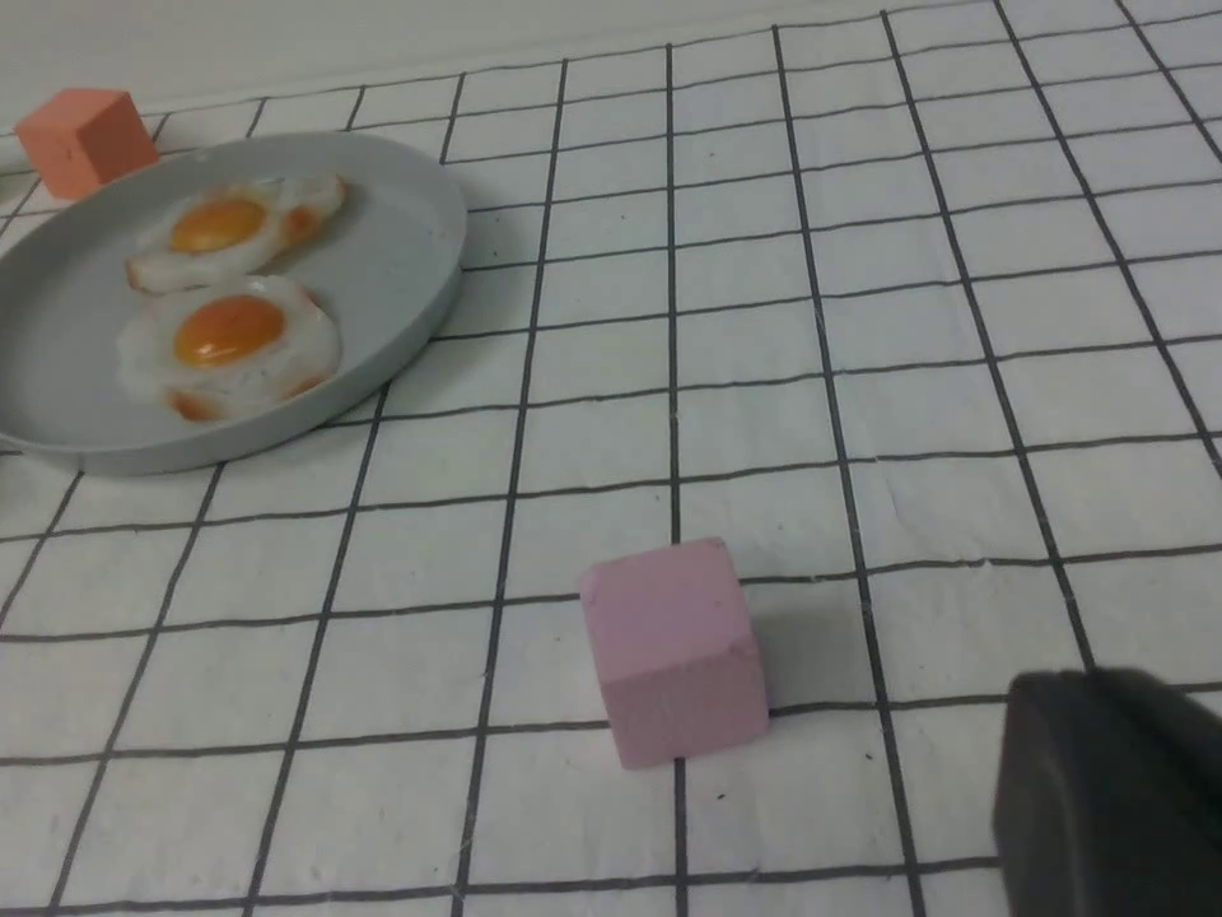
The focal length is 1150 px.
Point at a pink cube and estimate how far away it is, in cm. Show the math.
Position in the image: (679, 650)
Endpoints: (650, 552), (700, 754)
Apparent size = sqrt((700 - 650)**2 + (754 - 552)**2) = 208 px
Real size ~ 4.8 cm
Depth = focal length * real size / apparent size = 1150 * 4.8 / 208 = 26.5 cm
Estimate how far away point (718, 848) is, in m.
0.250
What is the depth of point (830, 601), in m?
0.293
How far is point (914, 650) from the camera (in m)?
0.278
